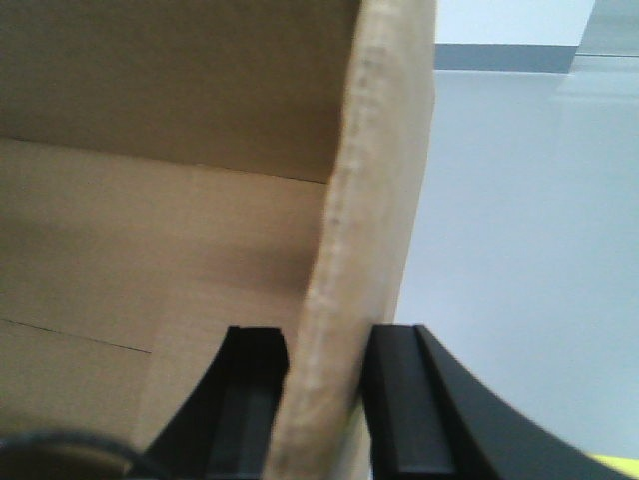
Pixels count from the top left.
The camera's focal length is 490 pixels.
Pixel <85, 45> sits 19.9 centimeters from the camera.
The scene depth at pixel <408, 451> is 7.6 centimeters.
In camera coordinates, pixel <361, 428> has a depth of 12.5 centimeters.
